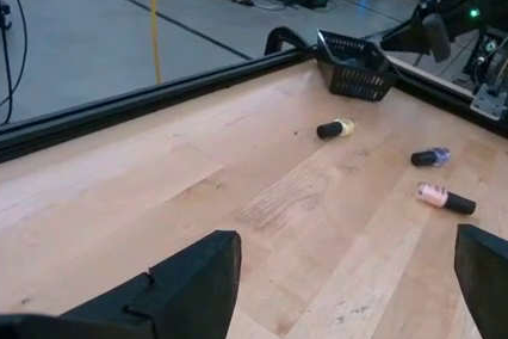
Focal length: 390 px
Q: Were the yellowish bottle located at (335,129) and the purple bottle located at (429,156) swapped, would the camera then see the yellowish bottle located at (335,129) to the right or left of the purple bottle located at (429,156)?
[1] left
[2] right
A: [2] right
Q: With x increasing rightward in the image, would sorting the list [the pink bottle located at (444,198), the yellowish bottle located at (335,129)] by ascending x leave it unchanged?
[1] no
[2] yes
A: [1] no
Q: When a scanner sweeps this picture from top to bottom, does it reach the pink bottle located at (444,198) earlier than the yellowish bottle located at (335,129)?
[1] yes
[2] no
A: [2] no
